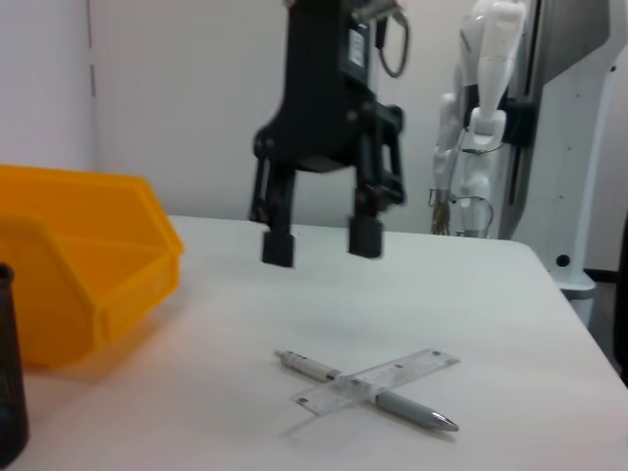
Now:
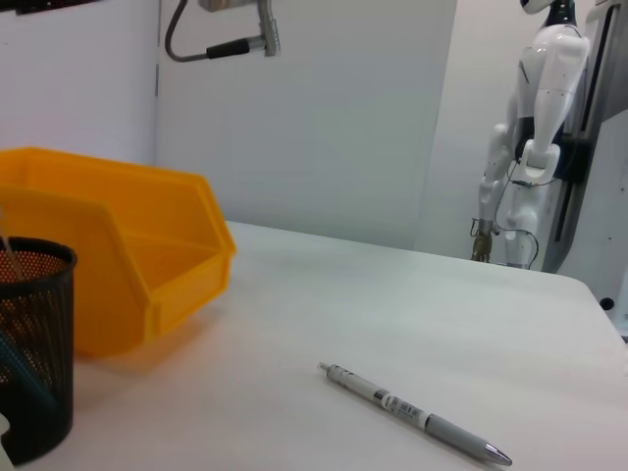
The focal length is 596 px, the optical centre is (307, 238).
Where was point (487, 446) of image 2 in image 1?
[434, 415]
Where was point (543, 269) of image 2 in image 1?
[499, 233]
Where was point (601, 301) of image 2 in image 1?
[557, 260]
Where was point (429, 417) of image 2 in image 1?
[379, 392]
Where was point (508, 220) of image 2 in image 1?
[462, 188]
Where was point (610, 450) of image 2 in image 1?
[552, 405]
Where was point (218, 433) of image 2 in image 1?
[175, 430]
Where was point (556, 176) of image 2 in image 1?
[504, 141]
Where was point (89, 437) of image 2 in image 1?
[46, 448]
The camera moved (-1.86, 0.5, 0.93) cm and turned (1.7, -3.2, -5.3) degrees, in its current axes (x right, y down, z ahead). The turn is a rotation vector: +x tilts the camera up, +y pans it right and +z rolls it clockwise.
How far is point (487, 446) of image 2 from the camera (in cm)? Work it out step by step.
Same point in image 1: (434, 415)
Lens distortion: small
Without the rotation = (434, 415) rotated by (-1.7, 3.2, 5.3) degrees = (452, 450)
Shift in x = 452 - 487 = -35 px
Pixels from centre = 452 - 307 = 145 px
Depth = (focal length · move right - pixels from centre · move ahead) / shift = (596 · (-1.86) - 145 · 0.93) / (-35) = (-1108.56 - 134.85) / (-35) = -1243.41 / (-35) = 35.5 cm
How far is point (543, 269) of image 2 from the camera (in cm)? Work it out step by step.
Same point in image 1: (499, 233)
Lens distortion: small
Without the rotation = (499, 233) rotated by (-1.7, 3.2, 5.3) degrees = (535, 270)
Shift in x = 535 - 543 = -8 px, too small to triangulate
Depth by eye ≈ 195.3 cm
